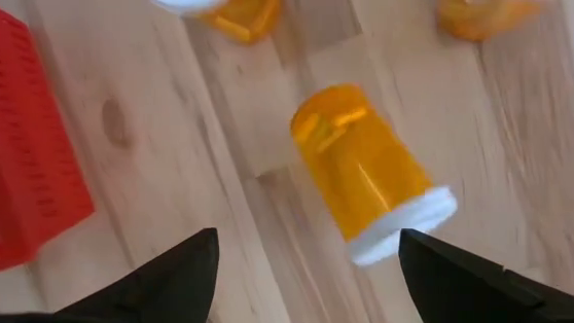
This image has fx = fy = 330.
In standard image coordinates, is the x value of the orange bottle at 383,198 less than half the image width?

no

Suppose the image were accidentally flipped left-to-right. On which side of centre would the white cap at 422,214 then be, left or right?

left

